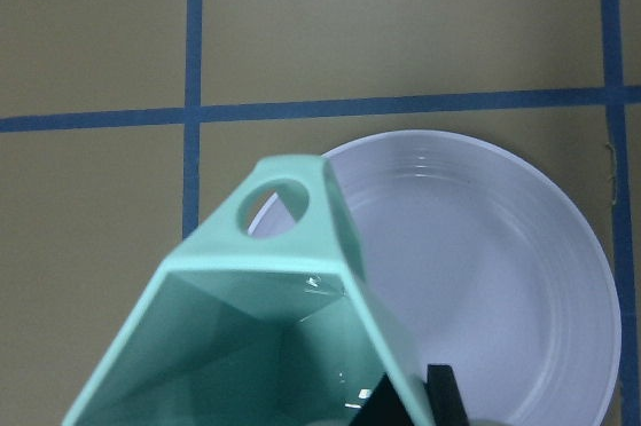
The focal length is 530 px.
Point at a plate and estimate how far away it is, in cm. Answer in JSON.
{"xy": [485, 260], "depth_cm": 28.6}
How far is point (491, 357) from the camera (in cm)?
28.3
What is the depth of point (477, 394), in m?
0.282
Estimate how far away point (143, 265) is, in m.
0.315
